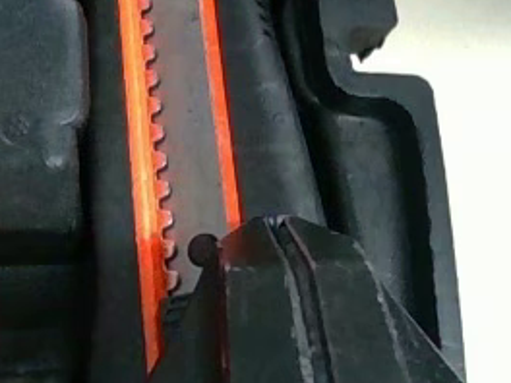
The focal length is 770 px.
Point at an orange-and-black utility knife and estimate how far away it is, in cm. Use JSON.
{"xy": [196, 140], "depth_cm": 11.7}
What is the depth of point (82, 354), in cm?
10.9
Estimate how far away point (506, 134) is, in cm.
14.1
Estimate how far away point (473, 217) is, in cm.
13.4
